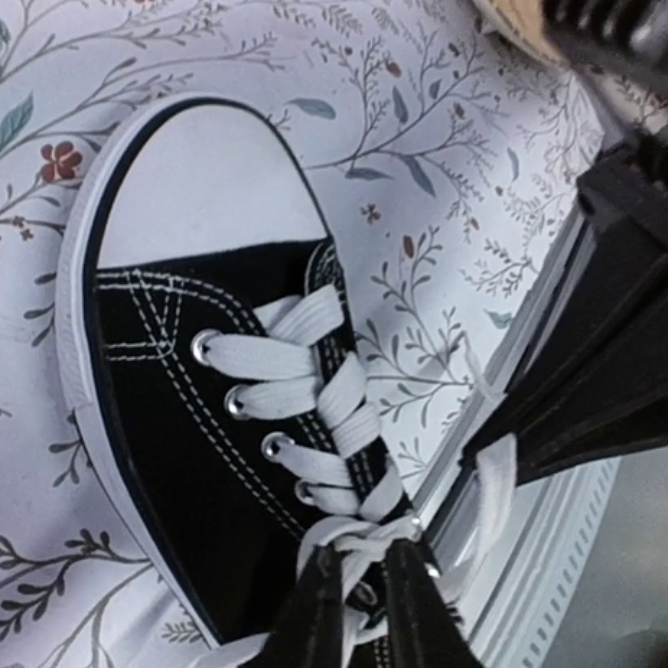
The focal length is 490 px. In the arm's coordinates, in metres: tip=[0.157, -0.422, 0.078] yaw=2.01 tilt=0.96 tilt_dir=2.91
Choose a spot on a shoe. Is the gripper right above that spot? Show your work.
Shoe: at (212, 372)
Going straight down, the gripper lands at: (258, 531)
Offset right in the picture ≈ -0.018 m
Offset up in the picture ≈ 0.043 m
Picture right, in the arm's axes = (cos(yaw), sin(yaw)) = (cos(2.01), sin(2.01)) = (-0.425, 0.905)
Picture up, in the arm's axes = (-sin(yaw), cos(yaw)) = (-0.905, -0.425)
Move = offset right × picture right + offset up × picture up = -0.018 × (-0.425, 0.905) + 0.043 × (-0.905, -0.425) = (-0.031, -0.035) m
Target = tip + move = (0.157, -0.422) + (-0.031, -0.035) = (0.126, -0.457) m
Distance to move = √((-0.031)² + (-0.035)²) = 0.047 m
Lined up (within 0.02 m)? 0.047 ≥ 0.02, so no
